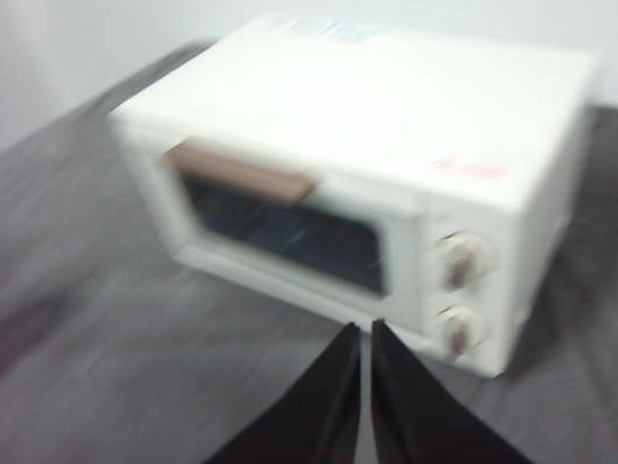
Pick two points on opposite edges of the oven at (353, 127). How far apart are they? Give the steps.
Actual size ≈ 28.3 cm
Edge pixels: (288, 301), (390, 31)
Size in pixels = √((390 − 288)² + (301 − 31)²) = 289 px
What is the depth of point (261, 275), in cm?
52.1
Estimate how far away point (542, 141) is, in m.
0.344
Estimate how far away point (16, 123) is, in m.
1.466
